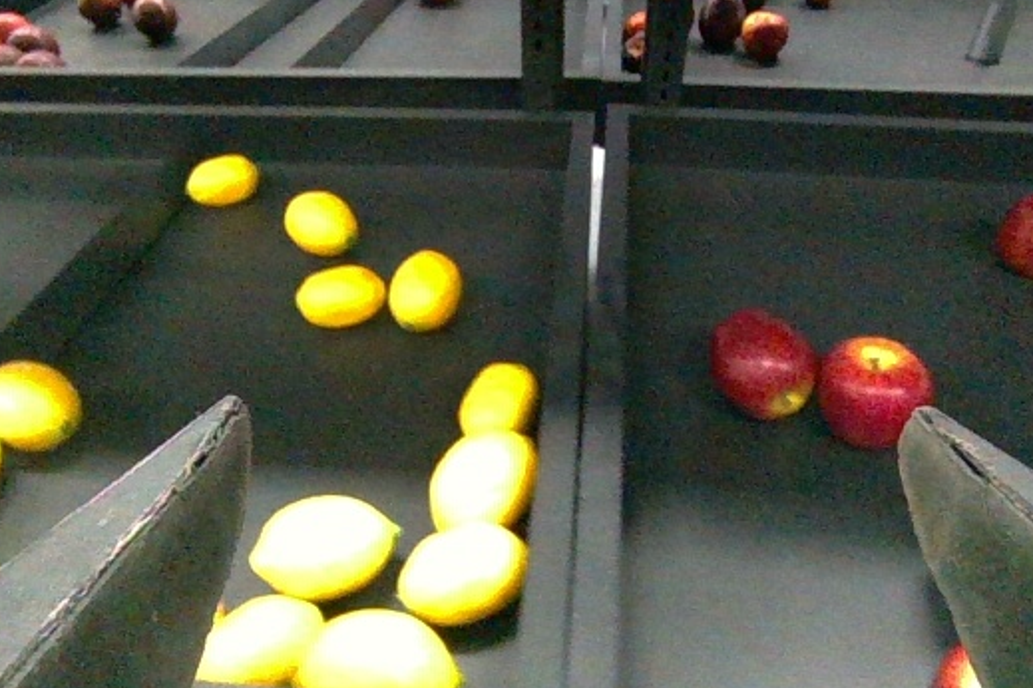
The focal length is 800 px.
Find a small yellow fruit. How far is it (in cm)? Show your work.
Location: (371, 653)
Edge pixels: (312, 648), (454, 661)
Apparent size = sqrt((454 - 312)^2 + (661 - 648)^2) = 143 px
True size ≈ 8.1 cm
Distance from the camera = focal length * true size / apparent size = 800 * 8.1 / 143 = 45.3 cm
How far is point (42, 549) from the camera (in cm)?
7.1
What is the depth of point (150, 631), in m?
0.077
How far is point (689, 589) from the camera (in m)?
0.526
